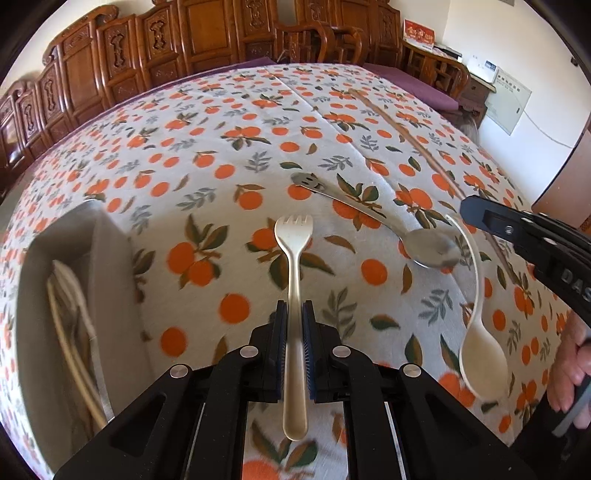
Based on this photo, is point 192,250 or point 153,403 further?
point 192,250

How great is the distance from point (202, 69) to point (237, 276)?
1.163 m

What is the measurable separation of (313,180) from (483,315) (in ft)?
0.650

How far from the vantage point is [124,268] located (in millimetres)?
133

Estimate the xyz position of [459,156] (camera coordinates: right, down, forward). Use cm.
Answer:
(25.4, -14.7, 26.0)

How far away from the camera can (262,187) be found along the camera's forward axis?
197 millimetres

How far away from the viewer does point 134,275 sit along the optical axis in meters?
0.148

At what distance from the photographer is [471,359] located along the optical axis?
11.7 centimetres

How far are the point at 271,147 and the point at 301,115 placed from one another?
95 mm

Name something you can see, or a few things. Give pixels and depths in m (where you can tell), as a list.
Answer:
- cream fork [293, 236]: 0.147 m
- grey utensil tray [47, 295]
- steel spoon [373, 218]: 0.180 m
- cream spoon [479, 325]: 0.125 m

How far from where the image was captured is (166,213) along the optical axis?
180 millimetres

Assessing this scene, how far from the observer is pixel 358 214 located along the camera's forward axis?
0.607ft

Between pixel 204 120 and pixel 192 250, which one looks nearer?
pixel 192 250

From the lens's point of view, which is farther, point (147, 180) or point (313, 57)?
point (313, 57)

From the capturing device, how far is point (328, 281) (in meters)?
0.153

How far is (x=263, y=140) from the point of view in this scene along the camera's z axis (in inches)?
9.29

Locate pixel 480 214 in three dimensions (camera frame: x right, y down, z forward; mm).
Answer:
(116, -23, 106)

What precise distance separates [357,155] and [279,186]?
10.0 centimetres
